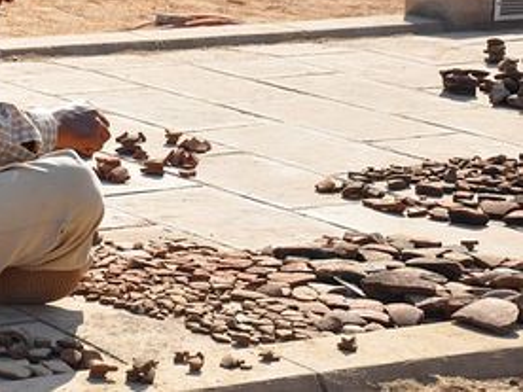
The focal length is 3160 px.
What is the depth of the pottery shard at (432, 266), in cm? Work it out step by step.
Endpoints: (408, 260), (461, 276)
Physical size ≈ 15.8 cm
Size in pixels = √((461 - 408)² + (276 - 260)²) = 55 px
Depth = focal length · physical size / size in pixels = 3160 · 15.8 / 55 = 907.8 cm
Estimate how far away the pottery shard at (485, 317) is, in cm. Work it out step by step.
Endpoints: (456, 311), (513, 328)
Physical size ≈ 16.0 cm
Size in pixels = √((513 - 456)² + (328 - 311)²) = 59 px
Depth = focal length · physical size / size in pixels = 3160 · 16.0 / 59 = 856.9 cm
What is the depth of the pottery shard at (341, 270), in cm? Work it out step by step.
Endpoints: (312, 267), (365, 271)
Physical size ≈ 15.2 cm
Size in pixels = √((365 - 312)² + (271 - 267)²) = 53 px
Depth = focal length · physical size / size in pixels = 3160 · 15.2 / 53 = 906.3 cm
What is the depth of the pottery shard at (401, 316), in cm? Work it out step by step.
Endpoints: (386, 312), (423, 311)
Physical size ≈ 9.9 cm
Size in pixels = √((423 - 386)² + (312 - 311)²) = 37 px
Depth = focal length · physical size / size in pixels = 3160 · 9.9 / 37 = 845.5 cm
